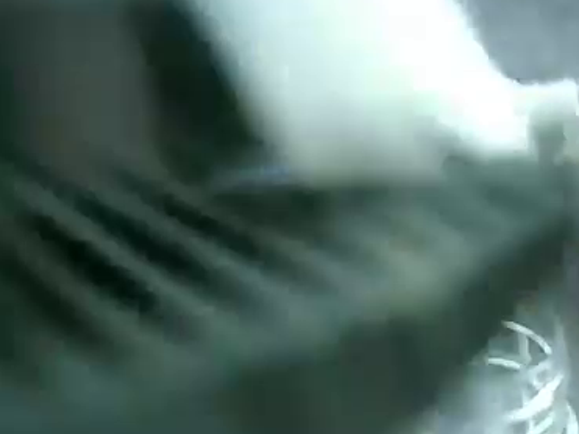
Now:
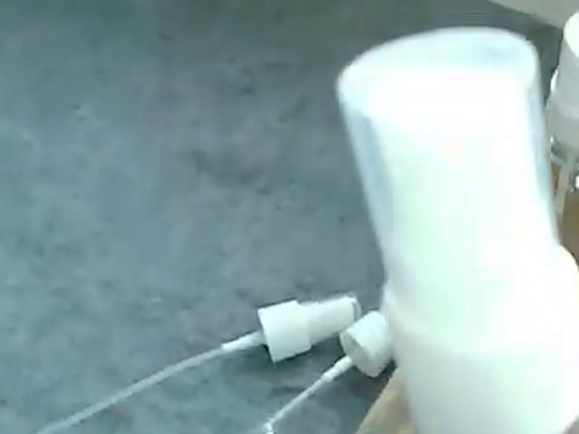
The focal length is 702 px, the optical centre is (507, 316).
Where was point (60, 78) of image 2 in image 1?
out of view
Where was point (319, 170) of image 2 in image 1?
out of view
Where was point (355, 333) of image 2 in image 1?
out of view
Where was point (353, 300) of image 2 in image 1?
out of view
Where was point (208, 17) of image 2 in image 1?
out of view
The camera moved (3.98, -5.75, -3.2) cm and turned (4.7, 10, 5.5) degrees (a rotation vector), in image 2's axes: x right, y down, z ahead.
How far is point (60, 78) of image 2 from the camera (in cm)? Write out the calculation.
Match in image 1: out of view, so can't triangulate
Depth by eye ~ 38.4 cm
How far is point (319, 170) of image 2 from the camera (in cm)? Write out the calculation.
Match in image 1: out of view, so can't triangulate
Depth by eye ~ 36.0 cm
